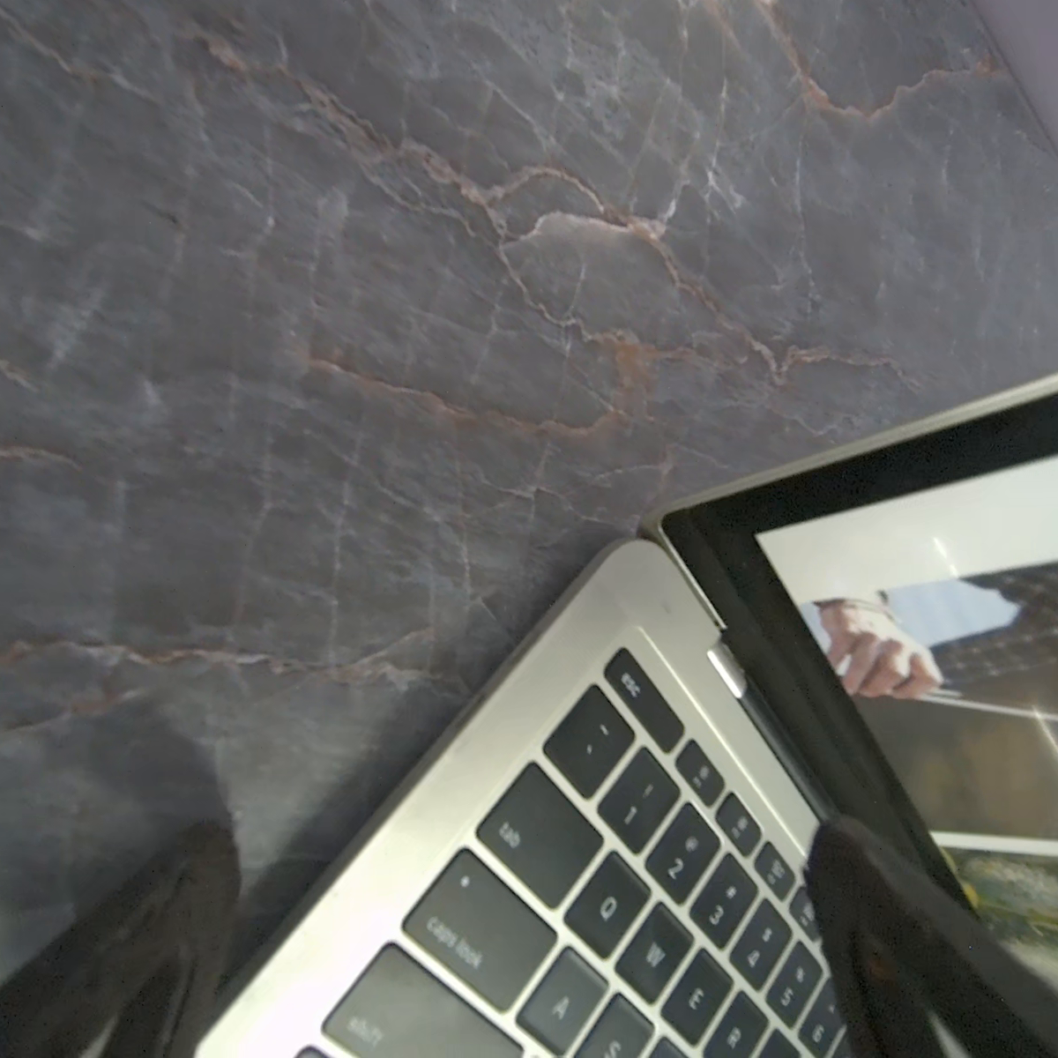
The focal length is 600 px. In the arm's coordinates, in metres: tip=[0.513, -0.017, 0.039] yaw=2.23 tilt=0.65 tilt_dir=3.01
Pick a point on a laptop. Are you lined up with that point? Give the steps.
Laptop: pixel (563, 901)
Going straight down, the gripper lands at: (474, 818)
Error right in the picture: about 0.019 m
Error up in the picture: about -0.018 m
Picture right, in the arm's axes = (cos(yaw), sin(yaw)) = (cos(2.23), sin(2.23)) = (-0.612, 0.790)
Picture up, in the arm's axes = (-sin(yaw), cos(yaw)) = (-0.790, -0.612)
Move = error right * picture right + error up * picture up = 0.019 * (-0.612, 0.790) + (-0.018) * (-0.790, -0.612) = (0.003, 0.026) m
Goal = tip + move = (0.513, -0.017) + (0.003, 0.026) = (0.516, 0.009) m
Distance to move = sqrt(0.003^2 + 0.026^2) = 0.026 m
Lined up (within 0.02 m)? 0.026 >= 0.02, so no
